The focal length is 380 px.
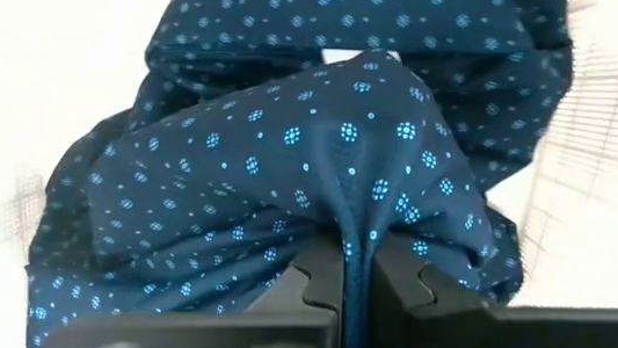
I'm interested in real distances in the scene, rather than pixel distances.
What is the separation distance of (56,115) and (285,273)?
23.8cm

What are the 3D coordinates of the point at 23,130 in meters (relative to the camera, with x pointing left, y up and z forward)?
(0.186, 0.028, 0.246)

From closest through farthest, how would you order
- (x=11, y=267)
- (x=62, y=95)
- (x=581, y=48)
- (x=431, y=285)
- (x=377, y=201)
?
(x=431, y=285), (x=377, y=201), (x=581, y=48), (x=62, y=95), (x=11, y=267)

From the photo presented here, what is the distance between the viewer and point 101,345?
36 mm

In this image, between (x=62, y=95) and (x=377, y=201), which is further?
(x=62, y=95)

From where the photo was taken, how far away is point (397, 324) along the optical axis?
63 mm

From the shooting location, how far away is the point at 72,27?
0.736 feet

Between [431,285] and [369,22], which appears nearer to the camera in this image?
[431,285]

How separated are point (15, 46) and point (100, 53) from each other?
54mm

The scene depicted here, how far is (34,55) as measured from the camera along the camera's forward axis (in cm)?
23.1

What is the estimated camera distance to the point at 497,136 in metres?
0.175

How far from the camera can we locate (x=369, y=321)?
0.081m

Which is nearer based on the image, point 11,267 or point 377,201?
point 377,201

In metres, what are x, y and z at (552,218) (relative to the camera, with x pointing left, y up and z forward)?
(-0.151, -0.028, 0.229)

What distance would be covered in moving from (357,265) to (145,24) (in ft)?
0.691

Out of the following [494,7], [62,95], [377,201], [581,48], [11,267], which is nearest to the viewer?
[377,201]

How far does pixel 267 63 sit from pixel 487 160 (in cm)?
11.9

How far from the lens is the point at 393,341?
0.066m

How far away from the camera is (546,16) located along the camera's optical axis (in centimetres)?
17.3

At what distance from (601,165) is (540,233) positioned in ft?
0.204

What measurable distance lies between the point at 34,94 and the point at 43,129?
0.88 inches

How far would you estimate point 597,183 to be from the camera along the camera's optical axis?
0.197 meters

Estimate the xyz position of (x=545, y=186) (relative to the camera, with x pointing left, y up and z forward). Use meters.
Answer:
(-0.148, -0.008, 0.231)
